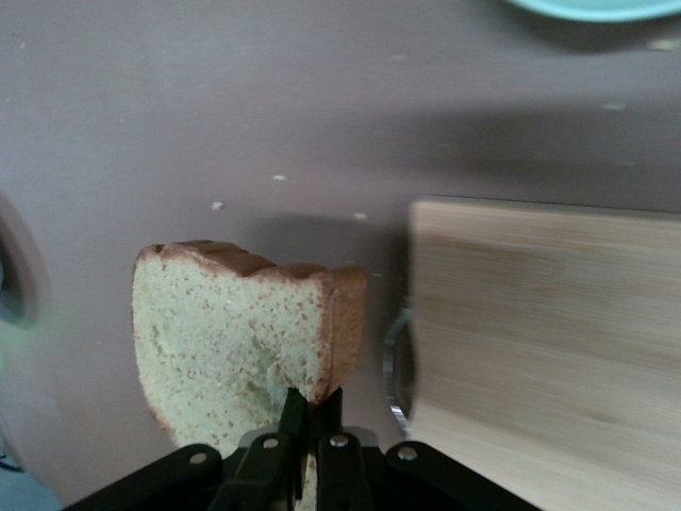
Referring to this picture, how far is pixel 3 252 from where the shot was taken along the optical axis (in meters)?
0.545

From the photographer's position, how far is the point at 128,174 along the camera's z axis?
14.04 inches

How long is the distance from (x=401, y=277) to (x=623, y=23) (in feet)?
0.532

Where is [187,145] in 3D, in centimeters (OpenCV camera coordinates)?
(-11.7, -8.4, 31.0)

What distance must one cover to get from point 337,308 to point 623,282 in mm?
138

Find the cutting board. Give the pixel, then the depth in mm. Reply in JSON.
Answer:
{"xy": [543, 341], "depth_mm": 215}

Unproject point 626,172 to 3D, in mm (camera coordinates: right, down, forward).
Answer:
(128, -38, 184)

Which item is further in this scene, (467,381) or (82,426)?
(82,426)

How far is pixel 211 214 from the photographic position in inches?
12.75

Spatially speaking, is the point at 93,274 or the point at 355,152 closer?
the point at 355,152

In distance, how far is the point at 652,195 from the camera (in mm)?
182

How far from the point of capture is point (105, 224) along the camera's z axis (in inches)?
15.82

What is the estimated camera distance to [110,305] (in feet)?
1.487

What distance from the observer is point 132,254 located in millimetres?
398

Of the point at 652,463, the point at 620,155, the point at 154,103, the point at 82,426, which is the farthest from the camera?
the point at 82,426

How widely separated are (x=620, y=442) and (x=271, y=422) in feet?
0.602

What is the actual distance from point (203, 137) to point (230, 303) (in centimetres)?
18.0

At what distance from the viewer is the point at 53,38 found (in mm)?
342
